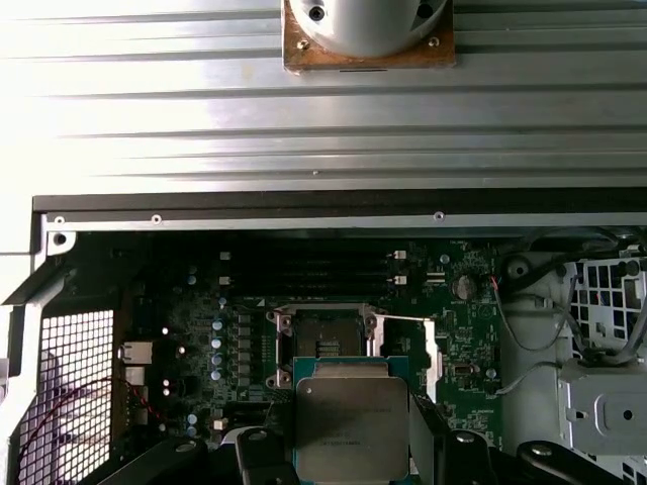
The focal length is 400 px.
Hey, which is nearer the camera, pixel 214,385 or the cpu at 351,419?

The cpu at 351,419

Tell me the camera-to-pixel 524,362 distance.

13.5 inches

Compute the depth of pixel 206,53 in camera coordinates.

14.9 inches

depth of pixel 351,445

5.7 inches

